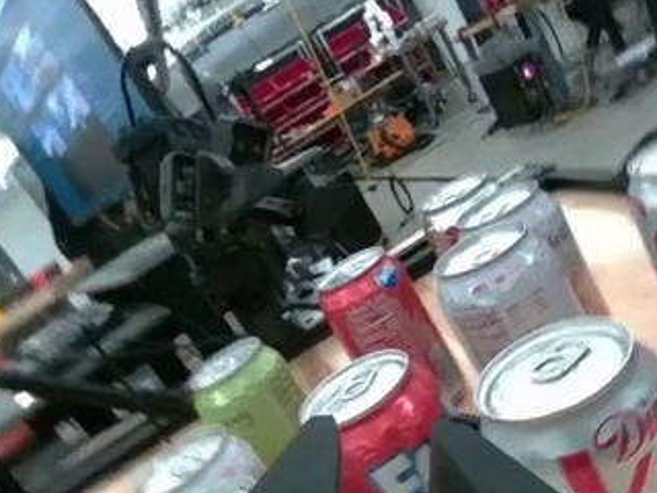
left/right + up/down from the gripper axis to the silver-topped can at column 208, row 467
A rough figure will do.

Aligning the claw with the silver-topped can at column 208, row 467 in the gripper frame takes 6 cm to the left and 10 cm down.

how far do the fingers have to go forward to get to the silver Diet Coke can at column 469, row 190
A rough figure will do.

The approach depth from the fingertips to the silver Diet Coke can at column 469, row 190 is about 35 cm.

Is the gripper to the left of the silver Diet Coke can at column 469, row 190 in the image? (Y/N)

Y

How much does the wrist need to advance for the fingertips to be even with the silver-topped can at column 208, row 467? A rough figure will do.

The approach depth from the fingertips to the silver-topped can at column 208, row 467 is about 16 cm.

